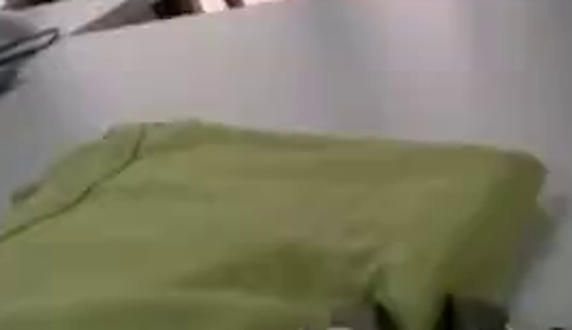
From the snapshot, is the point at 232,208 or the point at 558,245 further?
the point at 232,208

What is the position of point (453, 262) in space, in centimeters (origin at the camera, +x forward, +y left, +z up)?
(23.0, -5.5, -3.2)

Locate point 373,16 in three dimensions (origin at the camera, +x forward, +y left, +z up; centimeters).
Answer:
(55.8, -7.0, 11.7)

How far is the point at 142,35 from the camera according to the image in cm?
76.4

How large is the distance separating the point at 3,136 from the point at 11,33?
41.8cm

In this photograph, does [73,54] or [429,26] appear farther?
[73,54]

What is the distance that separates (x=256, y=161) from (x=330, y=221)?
0.082 m

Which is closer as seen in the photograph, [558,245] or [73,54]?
[558,245]

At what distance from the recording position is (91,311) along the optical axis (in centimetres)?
28.2

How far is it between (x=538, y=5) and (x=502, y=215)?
0.254m

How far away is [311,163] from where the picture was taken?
1.134 ft

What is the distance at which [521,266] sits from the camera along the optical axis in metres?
0.241

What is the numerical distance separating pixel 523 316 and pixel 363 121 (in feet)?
0.629

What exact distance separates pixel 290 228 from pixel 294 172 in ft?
0.162

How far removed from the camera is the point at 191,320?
261 millimetres

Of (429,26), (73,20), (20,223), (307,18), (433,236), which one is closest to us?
(433,236)

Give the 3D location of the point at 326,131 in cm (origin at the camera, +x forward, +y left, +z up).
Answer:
(40.1, -2.4, 1.8)

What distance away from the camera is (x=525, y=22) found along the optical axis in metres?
0.435

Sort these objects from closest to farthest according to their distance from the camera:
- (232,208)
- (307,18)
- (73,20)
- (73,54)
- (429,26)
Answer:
1. (232,208)
2. (429,26)
3. (307,18)
4. (73,54)
5. (73,20)

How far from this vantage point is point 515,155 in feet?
0.906

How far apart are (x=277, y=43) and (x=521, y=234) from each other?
362 millimetres

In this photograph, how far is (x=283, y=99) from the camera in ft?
1.537

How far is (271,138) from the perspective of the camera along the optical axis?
37.9 cm
